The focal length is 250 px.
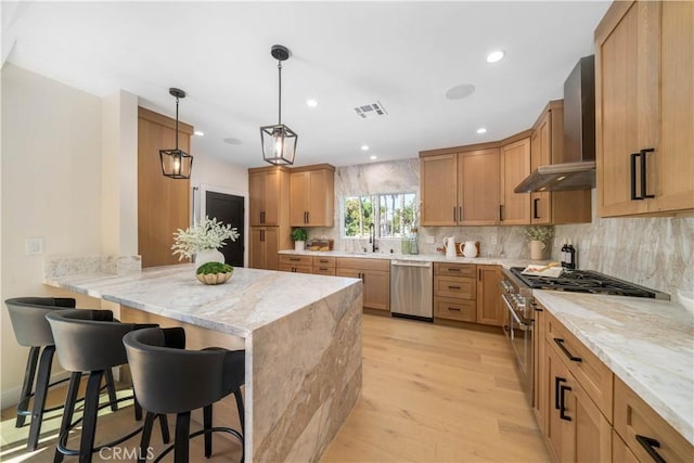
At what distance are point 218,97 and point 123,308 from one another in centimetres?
209

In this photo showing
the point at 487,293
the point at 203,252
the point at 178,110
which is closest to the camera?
the point at 203,252

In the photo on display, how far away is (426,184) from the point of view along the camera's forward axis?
161 inches

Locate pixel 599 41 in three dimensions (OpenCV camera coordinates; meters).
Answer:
(1.52, -1.14, 1.53)

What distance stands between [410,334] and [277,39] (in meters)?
3.39

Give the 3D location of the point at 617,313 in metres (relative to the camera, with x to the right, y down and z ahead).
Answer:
(1.32, 0.40, 1.24)

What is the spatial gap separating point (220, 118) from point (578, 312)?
11.6 feet

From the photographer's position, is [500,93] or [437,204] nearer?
[500,93]

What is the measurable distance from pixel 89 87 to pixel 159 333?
101 inches

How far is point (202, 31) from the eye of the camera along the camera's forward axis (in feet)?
5.43

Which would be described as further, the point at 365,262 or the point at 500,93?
the point at 365,262

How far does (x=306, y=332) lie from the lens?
1368mm

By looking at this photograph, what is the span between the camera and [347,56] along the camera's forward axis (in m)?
1.89

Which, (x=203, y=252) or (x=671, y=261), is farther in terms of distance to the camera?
(x=203, y=252)

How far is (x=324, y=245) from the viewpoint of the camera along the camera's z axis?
508 cm

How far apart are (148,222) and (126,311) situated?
3.26ft

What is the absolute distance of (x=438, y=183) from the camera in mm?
4012

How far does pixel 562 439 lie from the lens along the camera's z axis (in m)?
1.32

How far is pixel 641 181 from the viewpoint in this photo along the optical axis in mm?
1138

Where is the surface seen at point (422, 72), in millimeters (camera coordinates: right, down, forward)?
(617, -1304, 2072)

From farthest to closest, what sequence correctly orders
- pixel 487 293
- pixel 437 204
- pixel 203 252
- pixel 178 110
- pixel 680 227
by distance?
pixel 437 204
pixel 487 293
pixel 178 110
pixel 203 252
pixel 680 227

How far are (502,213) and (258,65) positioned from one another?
3438mm

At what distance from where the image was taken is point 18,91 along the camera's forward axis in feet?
6.53
